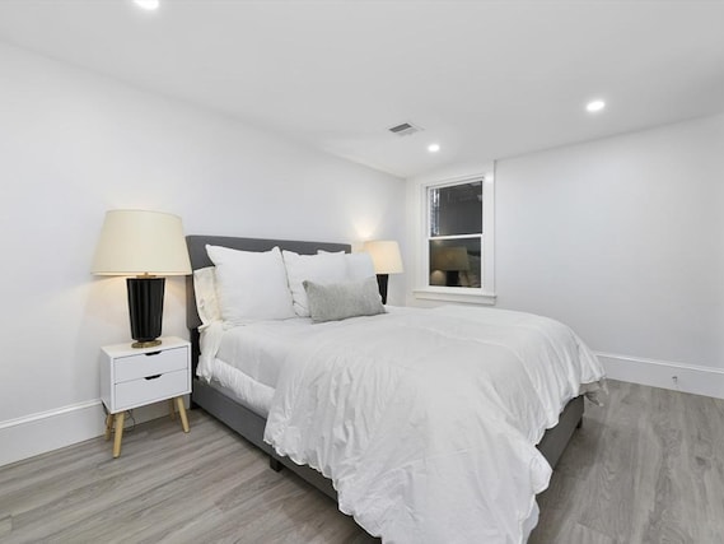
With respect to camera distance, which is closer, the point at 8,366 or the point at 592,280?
the point at 8,366

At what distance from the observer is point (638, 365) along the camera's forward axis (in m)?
3.11

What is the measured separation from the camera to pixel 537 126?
9.88 feet

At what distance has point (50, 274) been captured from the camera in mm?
2053

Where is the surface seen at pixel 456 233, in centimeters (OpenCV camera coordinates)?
(126, -51, 449)

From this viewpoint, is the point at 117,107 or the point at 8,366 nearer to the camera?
the point at 8,366

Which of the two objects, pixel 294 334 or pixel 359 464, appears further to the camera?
pixel 294 334

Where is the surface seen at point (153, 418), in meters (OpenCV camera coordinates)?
(-1.50, 1.06, 2.45)

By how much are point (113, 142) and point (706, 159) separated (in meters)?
4.58

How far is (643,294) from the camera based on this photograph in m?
3.09

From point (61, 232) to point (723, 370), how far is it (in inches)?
196

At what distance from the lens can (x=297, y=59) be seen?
6.78 feet

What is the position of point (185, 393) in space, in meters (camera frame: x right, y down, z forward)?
(-1.14, 0.78, 2.20)

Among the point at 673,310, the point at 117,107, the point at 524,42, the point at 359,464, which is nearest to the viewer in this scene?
the point at 359,464

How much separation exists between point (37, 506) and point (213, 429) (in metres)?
0.87

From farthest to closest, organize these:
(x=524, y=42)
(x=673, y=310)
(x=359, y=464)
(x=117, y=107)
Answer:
(x=673, y=310)
(x=117, y=107)
(x=524, y=42)
(x=359, y=464)

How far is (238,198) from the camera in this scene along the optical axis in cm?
295

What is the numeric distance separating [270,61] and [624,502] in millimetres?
3010

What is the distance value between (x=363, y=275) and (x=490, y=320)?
1252mm

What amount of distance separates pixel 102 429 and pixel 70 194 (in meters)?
1.53

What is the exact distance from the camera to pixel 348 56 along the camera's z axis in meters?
2.03

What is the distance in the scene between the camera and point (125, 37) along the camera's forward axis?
6.17 ft

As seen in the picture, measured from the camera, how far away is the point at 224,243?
273cm
